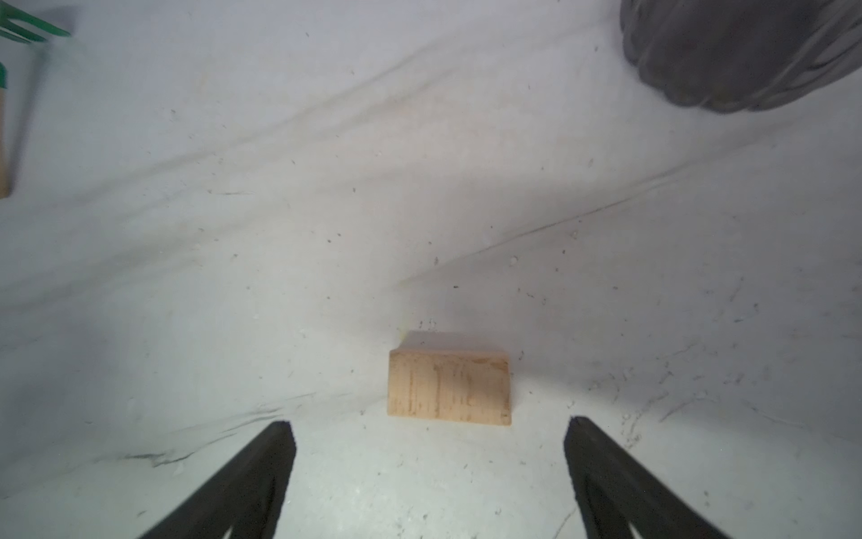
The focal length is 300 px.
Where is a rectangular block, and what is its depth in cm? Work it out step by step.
Position in the image: (449, 389)
Opposite edges: (388, 385), (510, 388)
Size in pixels = √((510 − 388)² + (388 − 385)²) = 122 px
Physical size ≈ 5.9 cm
Distance = focal length × physical size / size in pixels = 300 × 5.9 / 122 = 14.5 cm
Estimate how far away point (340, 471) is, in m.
0.16
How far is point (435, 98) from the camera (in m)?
0.19
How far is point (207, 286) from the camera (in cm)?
20.2
